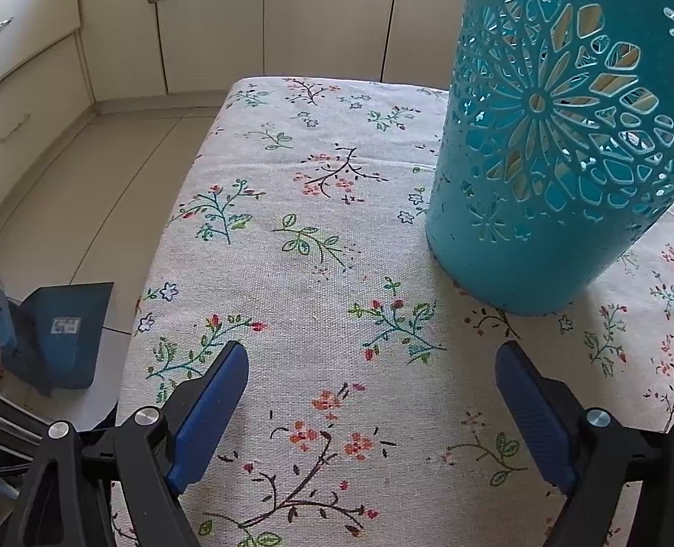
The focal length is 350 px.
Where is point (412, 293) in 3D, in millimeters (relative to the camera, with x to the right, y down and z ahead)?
(34, 9, 157)

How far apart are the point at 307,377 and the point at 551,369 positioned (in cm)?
10.9

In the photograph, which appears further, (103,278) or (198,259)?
(103,278)

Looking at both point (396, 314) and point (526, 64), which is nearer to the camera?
point (526, 64)

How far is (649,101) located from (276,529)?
17.1cm

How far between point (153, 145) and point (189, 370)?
1067 millimetres

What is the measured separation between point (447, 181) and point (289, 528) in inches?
5.87

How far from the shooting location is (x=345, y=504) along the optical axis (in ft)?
0.330

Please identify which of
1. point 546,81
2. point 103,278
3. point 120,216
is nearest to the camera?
point 546,81

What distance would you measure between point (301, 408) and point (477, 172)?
11.0 centimetres

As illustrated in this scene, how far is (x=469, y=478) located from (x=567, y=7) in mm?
155

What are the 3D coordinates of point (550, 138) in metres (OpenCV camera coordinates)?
(0.063, -0.040, 0.084)

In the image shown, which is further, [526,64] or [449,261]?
[449,261]

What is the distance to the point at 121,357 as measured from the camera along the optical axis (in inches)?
21.63

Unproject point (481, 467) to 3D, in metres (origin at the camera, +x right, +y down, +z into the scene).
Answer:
(0.052, 0.075, 0.109)

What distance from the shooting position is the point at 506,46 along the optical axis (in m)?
0.078

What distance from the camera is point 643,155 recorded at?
6.6 centimetres

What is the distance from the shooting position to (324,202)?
0.186 metres

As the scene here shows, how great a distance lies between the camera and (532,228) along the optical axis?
4.36 inches

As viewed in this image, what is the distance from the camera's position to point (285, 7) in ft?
2.520

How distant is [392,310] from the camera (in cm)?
15.1

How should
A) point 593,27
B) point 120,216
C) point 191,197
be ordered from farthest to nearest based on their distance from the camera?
1. point 120,216
2. point 191,197
3. point 593,27

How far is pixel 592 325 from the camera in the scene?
14.8 cm
